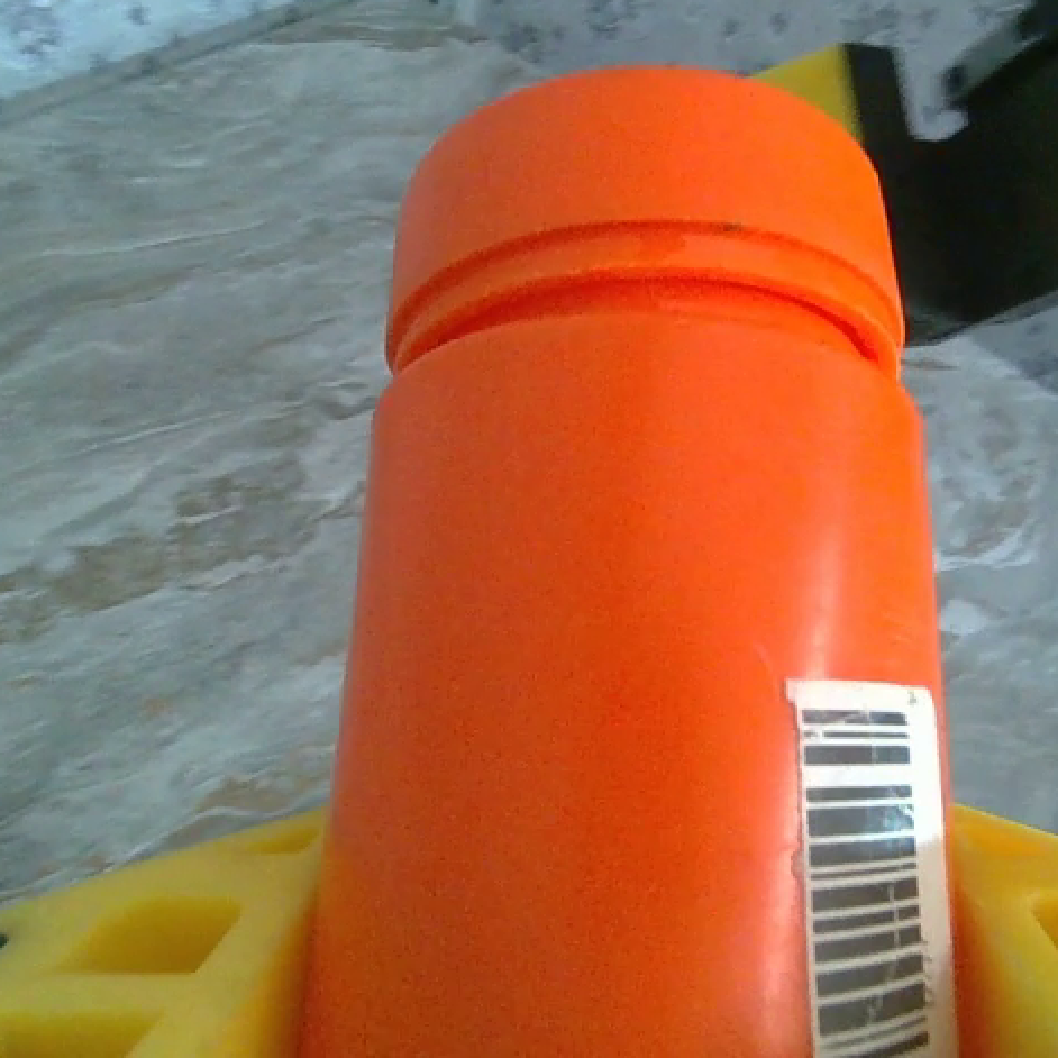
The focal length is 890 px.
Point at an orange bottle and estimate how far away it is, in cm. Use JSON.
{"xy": [645, 517], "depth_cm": 5.8}
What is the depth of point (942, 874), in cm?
6.2
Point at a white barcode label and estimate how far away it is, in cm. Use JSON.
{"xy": [874, 854], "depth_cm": 5.8}
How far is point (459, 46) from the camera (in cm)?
58.1
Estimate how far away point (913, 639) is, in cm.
6.5
